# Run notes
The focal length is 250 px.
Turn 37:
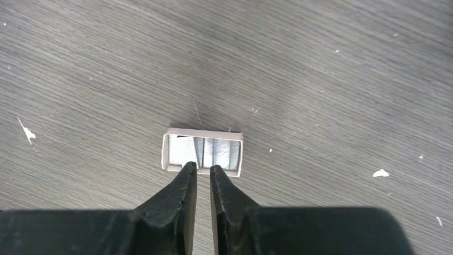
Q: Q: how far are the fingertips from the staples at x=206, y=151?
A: approx. 35 mm
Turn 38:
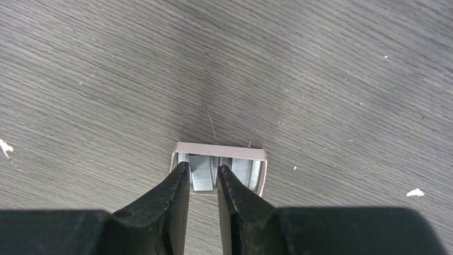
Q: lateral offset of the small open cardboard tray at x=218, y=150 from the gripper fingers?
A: right 10 mm
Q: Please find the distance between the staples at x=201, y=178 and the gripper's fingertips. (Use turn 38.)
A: approx. 12 mm
